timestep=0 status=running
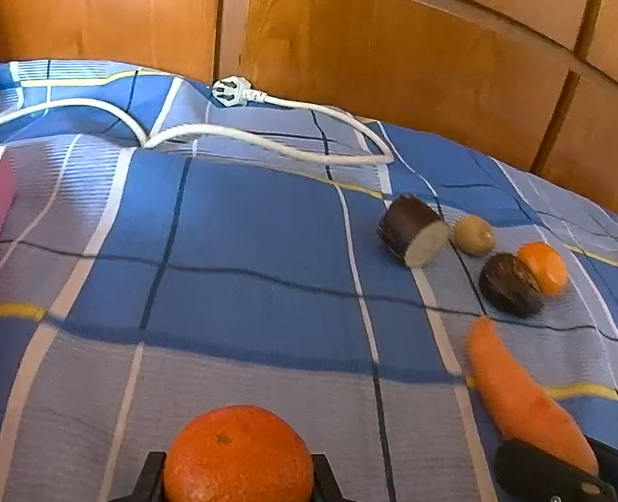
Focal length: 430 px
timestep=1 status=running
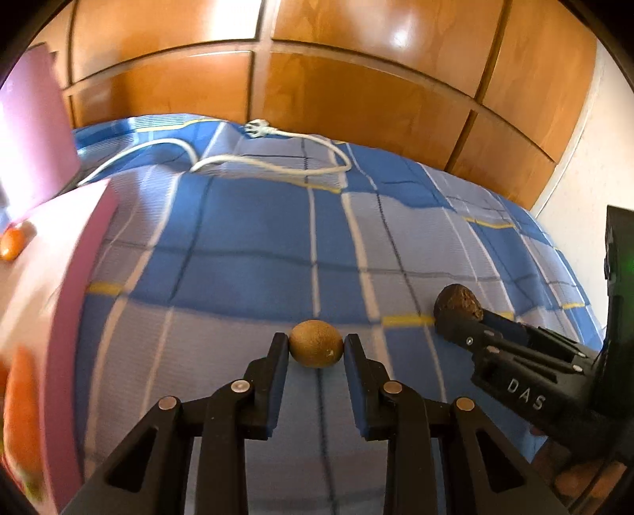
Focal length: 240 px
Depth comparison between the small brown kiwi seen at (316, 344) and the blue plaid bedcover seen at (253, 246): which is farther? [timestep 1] That would be the blue plaid bedcover.
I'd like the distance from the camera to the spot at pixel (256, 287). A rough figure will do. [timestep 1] 16cm, roughly.
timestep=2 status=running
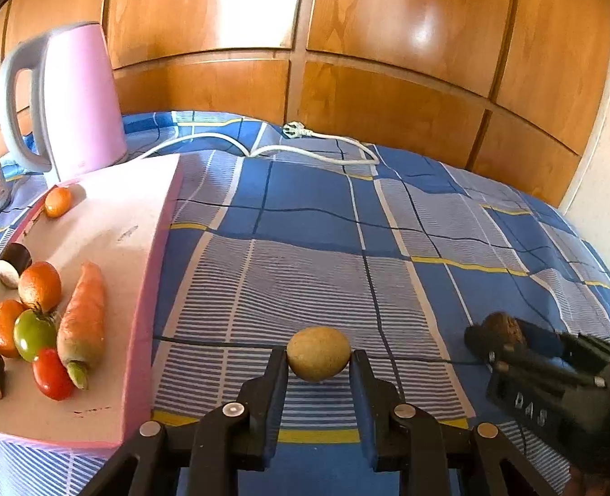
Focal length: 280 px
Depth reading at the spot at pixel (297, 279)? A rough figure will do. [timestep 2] It's about 19cm away.
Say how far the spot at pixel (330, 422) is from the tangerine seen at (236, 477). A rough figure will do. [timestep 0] It comes to 6cm.
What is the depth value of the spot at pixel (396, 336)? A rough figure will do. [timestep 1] Roughly 15cm from the viewpoint.
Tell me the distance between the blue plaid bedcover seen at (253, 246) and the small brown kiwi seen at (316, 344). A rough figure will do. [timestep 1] Straight line: 10cm.
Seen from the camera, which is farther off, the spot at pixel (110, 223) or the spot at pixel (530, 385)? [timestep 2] It would be the spot at pixel (110, 223).
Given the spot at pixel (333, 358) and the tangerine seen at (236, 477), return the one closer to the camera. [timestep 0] I'd say the tangerine seen at (236, 477).
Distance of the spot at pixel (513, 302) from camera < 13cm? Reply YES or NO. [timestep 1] NO
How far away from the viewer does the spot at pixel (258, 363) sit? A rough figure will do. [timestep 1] Depth: 9cm.
